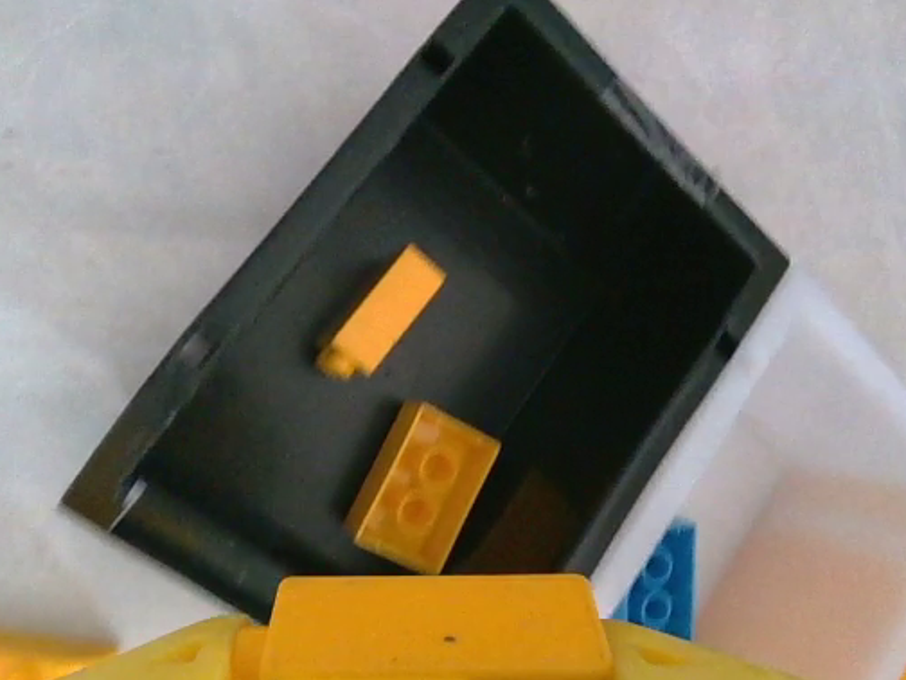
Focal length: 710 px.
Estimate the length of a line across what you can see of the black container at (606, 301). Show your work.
Actual span ~ 11.8 cm
Edge pixels: (278, 224), (628, 515)
Span in the image = sqrt((628 - 278)**2 + (515 - 224)**2) = 455 px
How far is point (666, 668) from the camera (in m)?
0.07
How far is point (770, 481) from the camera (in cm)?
30.4
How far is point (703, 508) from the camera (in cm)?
29.2
